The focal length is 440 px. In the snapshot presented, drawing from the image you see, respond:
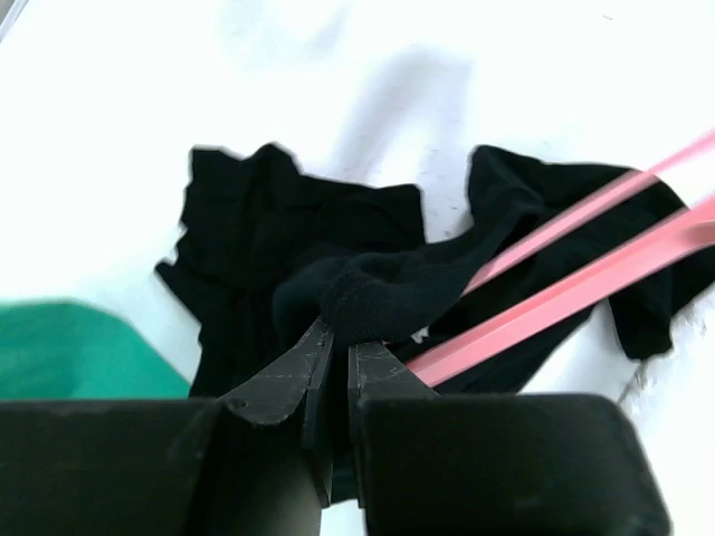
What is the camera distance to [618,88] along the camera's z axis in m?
0.399

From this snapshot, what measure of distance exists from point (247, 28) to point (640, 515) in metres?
0.491

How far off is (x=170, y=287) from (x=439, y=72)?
12.52 inches

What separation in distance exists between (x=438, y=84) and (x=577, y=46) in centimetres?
13.3

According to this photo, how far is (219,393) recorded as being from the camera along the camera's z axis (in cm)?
39.9

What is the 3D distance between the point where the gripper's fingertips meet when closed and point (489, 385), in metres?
0.252

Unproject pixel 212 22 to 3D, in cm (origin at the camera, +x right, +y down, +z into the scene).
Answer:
(-14.7, -24.9, 42.9)

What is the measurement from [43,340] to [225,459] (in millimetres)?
411

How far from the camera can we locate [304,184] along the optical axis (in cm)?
40.1

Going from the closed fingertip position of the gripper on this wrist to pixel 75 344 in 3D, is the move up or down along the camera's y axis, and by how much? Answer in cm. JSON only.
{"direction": "down", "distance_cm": 4.7}

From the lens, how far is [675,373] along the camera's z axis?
38.2 centimetres

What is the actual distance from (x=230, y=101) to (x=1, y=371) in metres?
0.299

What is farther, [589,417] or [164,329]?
[164,329]

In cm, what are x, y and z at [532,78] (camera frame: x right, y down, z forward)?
(16.0, -18.3, 40.5)

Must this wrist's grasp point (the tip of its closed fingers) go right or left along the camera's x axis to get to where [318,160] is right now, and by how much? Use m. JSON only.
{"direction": "left", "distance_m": 0.034}

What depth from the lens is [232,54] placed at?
0.426 meters

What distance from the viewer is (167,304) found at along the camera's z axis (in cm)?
41.6

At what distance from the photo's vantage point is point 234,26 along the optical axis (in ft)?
1.402

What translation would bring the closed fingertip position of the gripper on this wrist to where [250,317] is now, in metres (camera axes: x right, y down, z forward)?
(-0.092, 0.022, 0.239)

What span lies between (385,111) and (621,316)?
279 millimetres

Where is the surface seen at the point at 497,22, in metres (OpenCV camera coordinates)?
(0.130, -0.238, 0.410)

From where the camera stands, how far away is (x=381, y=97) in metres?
0.413

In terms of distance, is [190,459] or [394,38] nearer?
[190,459]

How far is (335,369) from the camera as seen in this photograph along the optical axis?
0.365 ft

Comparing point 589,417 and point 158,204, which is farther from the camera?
point 158,204
